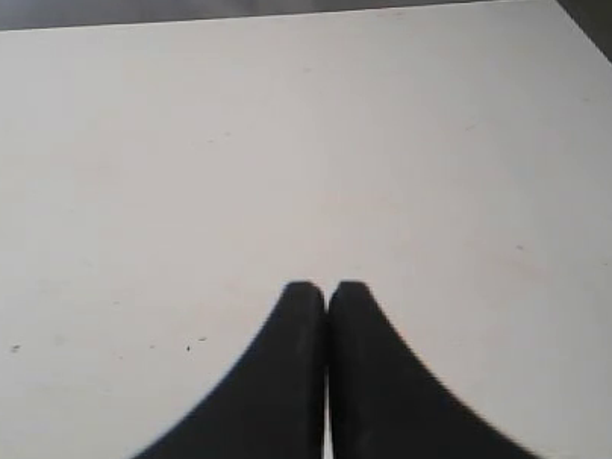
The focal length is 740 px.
(1) what is distance between the spot at pixel x=156, y=315 and the spot at pixel x=234, y=297
(Unit: centimetres) Roughly is fine. Format: JSON
Solution: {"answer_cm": 4}
(2) Tell me the distance from the camera to the spot at pixel x=430, y=411. (Unit: centimetres) Roughly is fine. Format: JSON
Solution: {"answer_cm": 8}
(3) Please tell me the depth of the spot at pixel x=227, y=99 as seen from the camera. (Unit: centimetres) Roughly is fine. Format: JSON
Solution: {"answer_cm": 55}
(4) What's the camera's distance to the spot at pixel x=156, y=315 in centimetres? Roughly is fine. Format: JSON
Solution: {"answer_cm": 38}
(5) So is the spot at pixel x=562, y=214 further from the camera than 70 cm, would you say? Format: JSON
Solution: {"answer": false}
(6) how far is the spot at pixel x=234, y=250 from the spot at pixel x=562, y=214 in real life
(Unit: centimetres) Roughly is fine. Format: JSON
Solution: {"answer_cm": 19}
(7) please estimate depth for the spot at pixel x=438, y=265
(Unit: centimetres) Roughly is fine. Format: JSON
Solution: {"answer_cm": 40}
(8) If I'm looking through this camera, how far away is the spot at pixel x=234, y=297 in centimetres? Roughly is fine. Format: JSON
Solution: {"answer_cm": 38}
